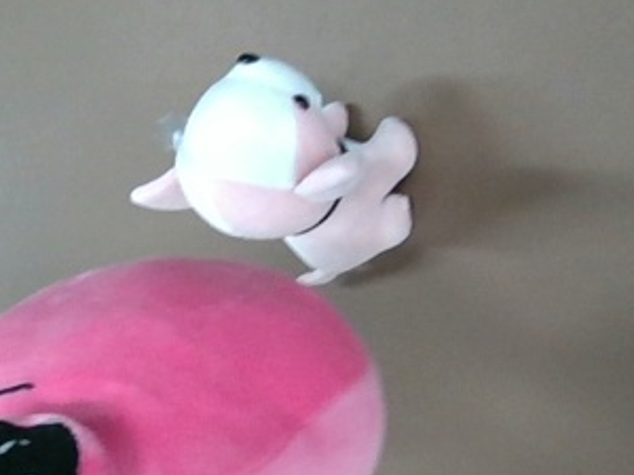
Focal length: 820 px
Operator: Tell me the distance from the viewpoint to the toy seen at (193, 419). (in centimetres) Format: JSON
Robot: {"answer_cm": 27}
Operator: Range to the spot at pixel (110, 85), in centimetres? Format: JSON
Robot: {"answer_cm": 78}
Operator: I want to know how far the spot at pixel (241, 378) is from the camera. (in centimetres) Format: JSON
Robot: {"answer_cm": 28}
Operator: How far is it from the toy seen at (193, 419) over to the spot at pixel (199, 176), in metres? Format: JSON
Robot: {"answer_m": 0.27}
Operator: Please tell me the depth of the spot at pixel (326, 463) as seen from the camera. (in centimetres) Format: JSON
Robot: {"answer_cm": 29}
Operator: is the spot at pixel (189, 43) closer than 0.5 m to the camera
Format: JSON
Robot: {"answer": false}
